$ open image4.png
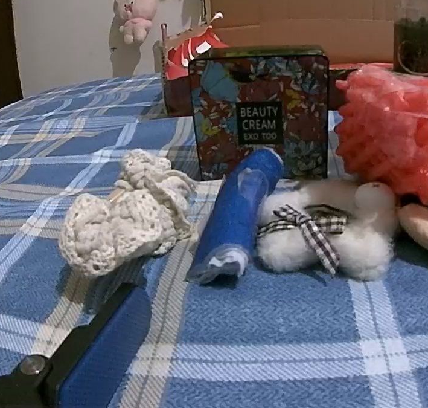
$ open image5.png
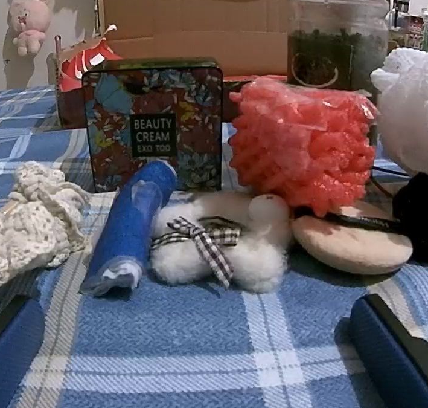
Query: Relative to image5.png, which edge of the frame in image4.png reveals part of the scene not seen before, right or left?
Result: left
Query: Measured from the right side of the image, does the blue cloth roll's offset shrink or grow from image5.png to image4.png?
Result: shrink
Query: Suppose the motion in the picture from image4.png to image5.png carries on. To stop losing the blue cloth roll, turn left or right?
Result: left
